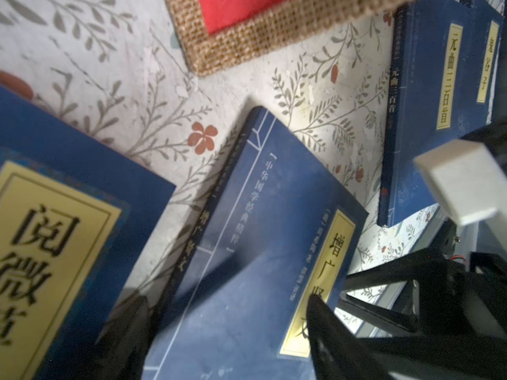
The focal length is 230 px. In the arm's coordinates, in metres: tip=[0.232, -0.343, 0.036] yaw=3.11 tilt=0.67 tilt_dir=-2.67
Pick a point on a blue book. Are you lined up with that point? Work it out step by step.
Blue book: at (33, 212)
Where the gripper would land if lowered straight down: (217, 296)
Offset right in the image ≈ -0.058 m
Offset up in the image ≈ 0.047 m
Image right, in the arm's axes = (cos(yaw), sin(yaw)) = (cos(3.11), sin(3.11)) = (-1.000, 0.032)
Image up, in the arm's axes = (-sin(yaw), cos(yaw)) = (-0.032, -1.000)
Move = offset right · image right + offset up · image up = -0.058 · (-1.000, 0.032) + 0.047 · (-0.032, -1.000) = (0.056, -0.049) m
Goal = tip + move = (0.232, -0.343) + (0.056, -0.049) = (0.288, -0.392) m
Length of the move = √(0.056² + (-0.049)²) = 0.074 m
Lined up (within 0.02 m)? 0.074 ≥ 0.02, so no
